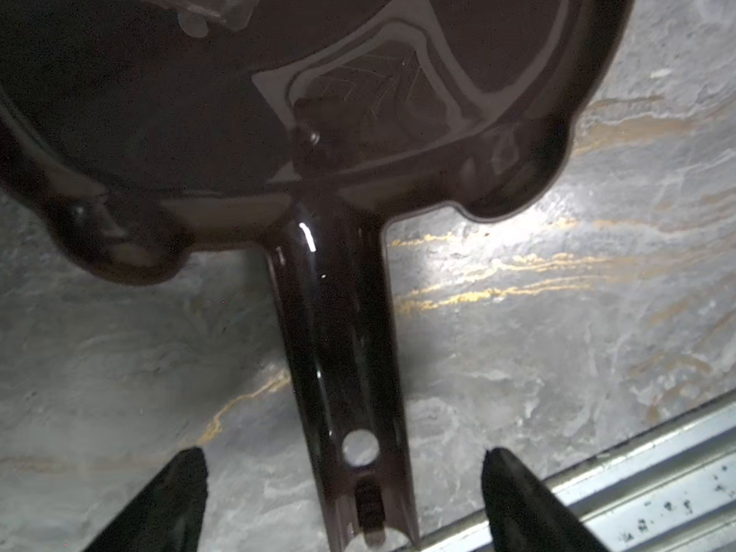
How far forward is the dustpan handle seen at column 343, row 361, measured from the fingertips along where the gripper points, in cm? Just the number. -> 3.1
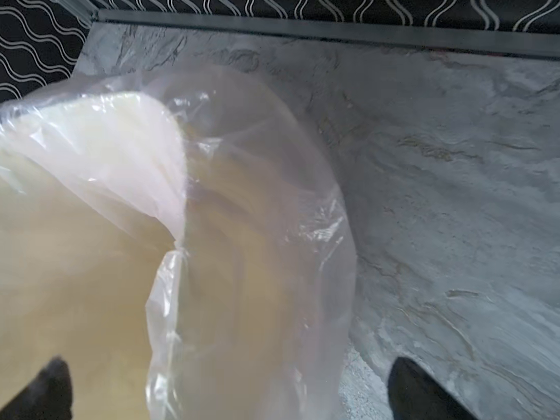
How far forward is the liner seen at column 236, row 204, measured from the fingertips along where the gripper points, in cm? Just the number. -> 6.4
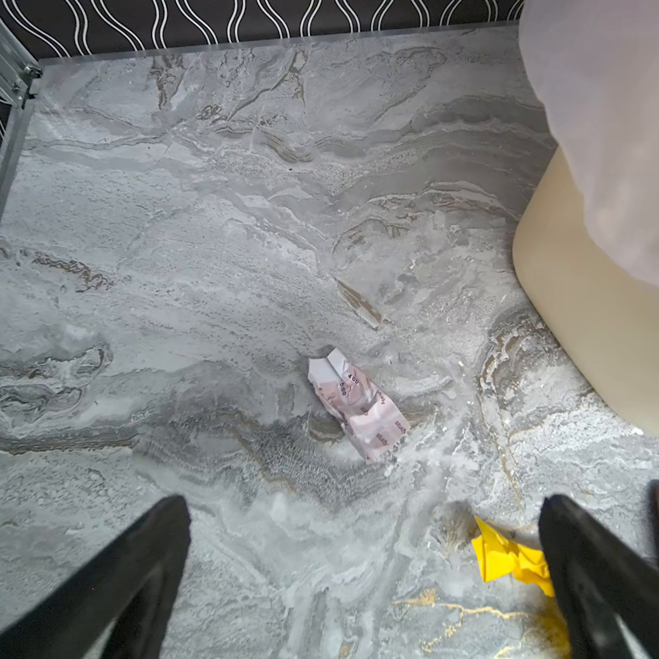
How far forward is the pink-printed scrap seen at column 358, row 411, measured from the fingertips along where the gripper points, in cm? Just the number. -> 12.4
